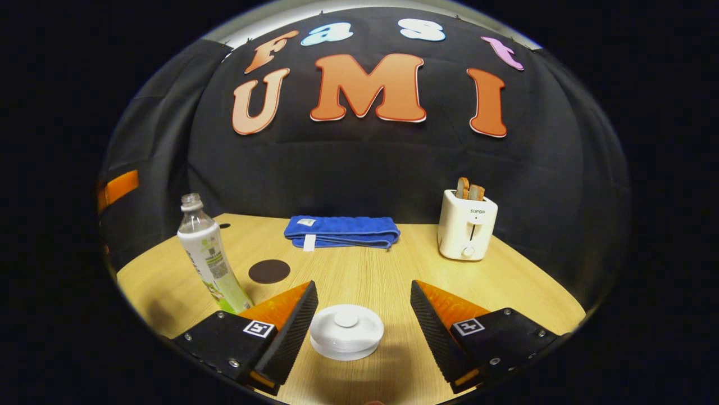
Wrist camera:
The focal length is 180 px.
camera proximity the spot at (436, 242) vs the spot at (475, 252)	The spot at (475, 252)
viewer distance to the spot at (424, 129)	53.4 centimetres
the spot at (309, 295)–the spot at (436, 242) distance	49.2 centimetres
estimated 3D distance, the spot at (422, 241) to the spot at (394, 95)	55.4 centimetres
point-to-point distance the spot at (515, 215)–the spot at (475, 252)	47.3 centimetres
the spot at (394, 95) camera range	49.1 centimetres
